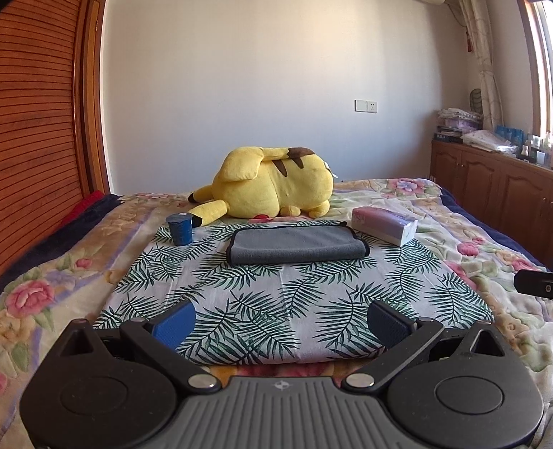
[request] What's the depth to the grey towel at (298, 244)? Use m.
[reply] The depth is 0.574 m.
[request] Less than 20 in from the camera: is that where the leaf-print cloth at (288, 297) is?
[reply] yes
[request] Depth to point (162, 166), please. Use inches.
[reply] 69.4 in, roughly.
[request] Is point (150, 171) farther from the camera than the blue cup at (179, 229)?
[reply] yes
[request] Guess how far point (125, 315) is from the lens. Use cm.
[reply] 36.8 cm.
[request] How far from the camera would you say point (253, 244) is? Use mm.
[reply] Close to 585 mm.
